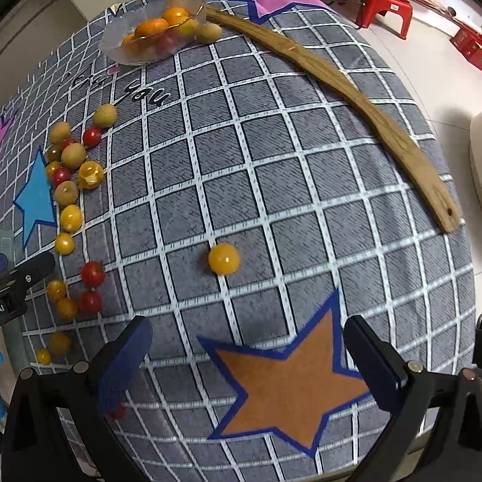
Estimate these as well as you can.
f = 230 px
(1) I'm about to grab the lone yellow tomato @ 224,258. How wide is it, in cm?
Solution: 2.2 centimeters.
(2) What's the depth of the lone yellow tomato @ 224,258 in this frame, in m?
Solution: 0.146 meters.
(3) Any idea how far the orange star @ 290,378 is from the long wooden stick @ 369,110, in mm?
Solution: 229 millimeters.
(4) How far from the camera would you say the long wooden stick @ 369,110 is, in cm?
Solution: 14.6 centimeters.
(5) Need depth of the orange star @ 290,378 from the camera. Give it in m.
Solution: 0.153 meters.
